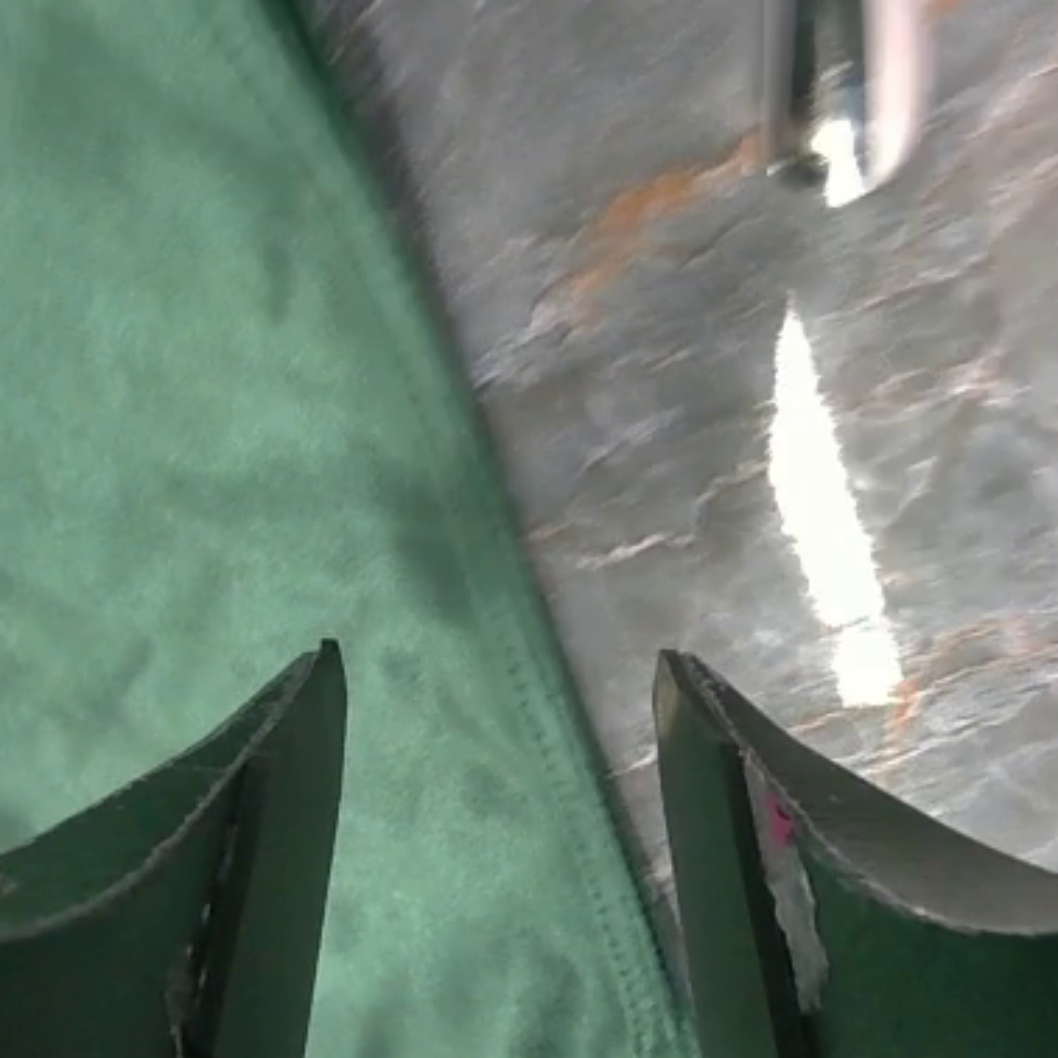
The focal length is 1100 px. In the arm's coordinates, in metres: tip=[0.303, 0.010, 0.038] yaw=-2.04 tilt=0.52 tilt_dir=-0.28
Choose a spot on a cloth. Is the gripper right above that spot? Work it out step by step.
Cloth: at (48, 410)
Where the gripper would land: (518, 598)
Offset right in the image ≈ -0.073 m
Offset up in the image ≈ 0.030 m
Image right, in the arm's axes = (cos(yaw), sin(yaw)) = (cos(-2.04), sin(-2.04)) = (-0.452, -0.892)
Image up, in the arm's axes = (-sin(yaw), cos(yaw)) = (0.892, -0.452)
Move = offset right × image right + offset up × image up = -0.073 × (-0.452, -0.892) + 0.030 × (0.892, -0.452) = (0.060, 0.052) m
Target = tip + move = (0.303, 0.010) + (0.060, 0.052) = (0.363, 0.062) m
Length of the move = √(0.060² + 0.052²) = 0.079 m
Lined up (within 0.02 m)? 0.079 ≥ 0.02, so no
